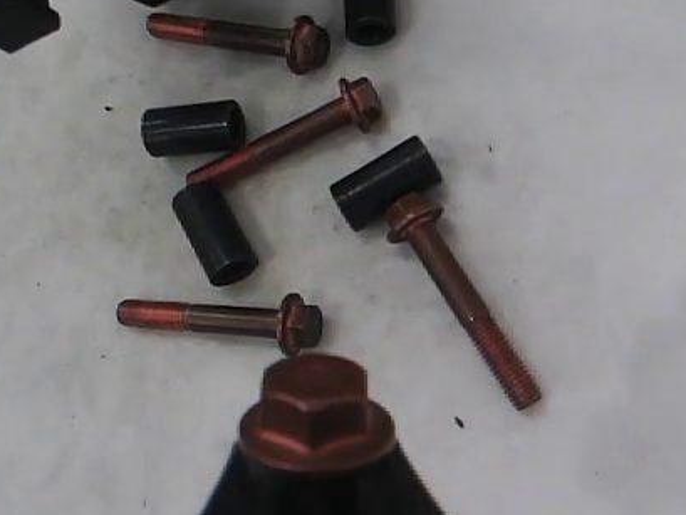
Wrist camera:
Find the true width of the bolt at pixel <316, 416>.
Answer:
roughly 0.7in
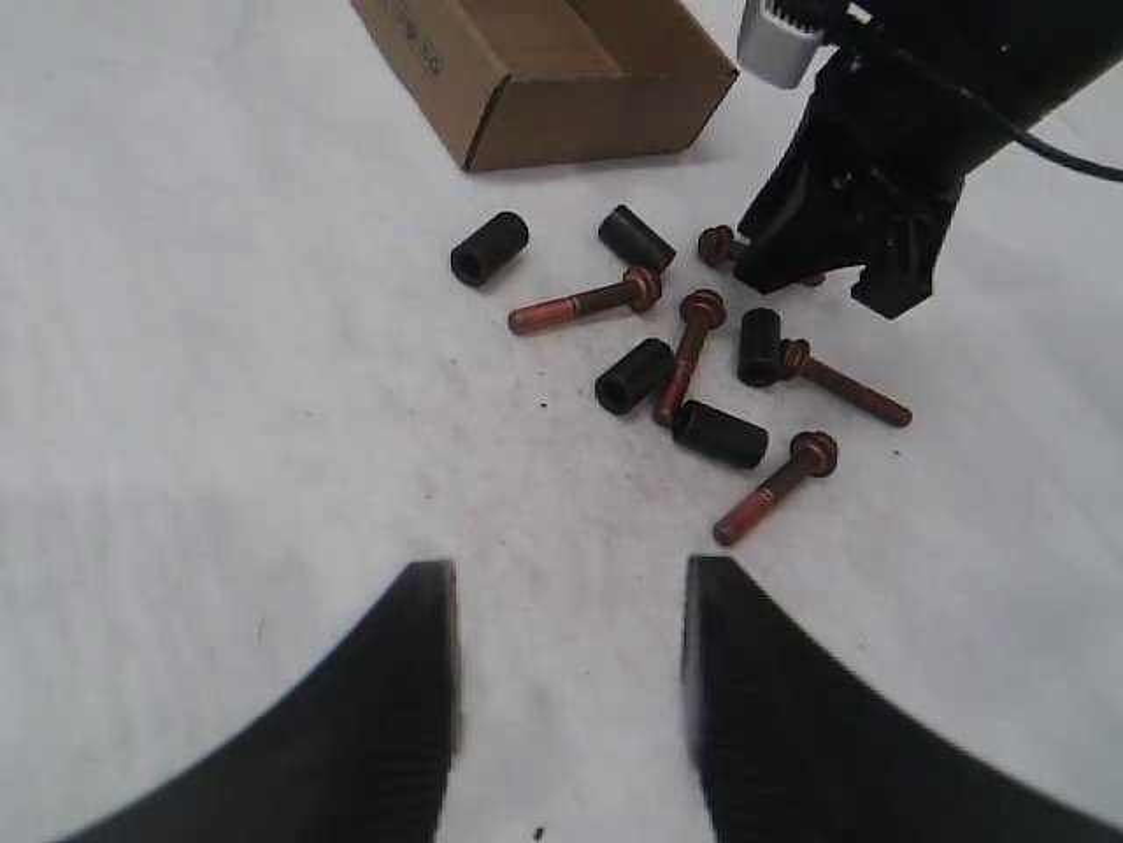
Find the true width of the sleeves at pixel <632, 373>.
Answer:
roughly 0.7in
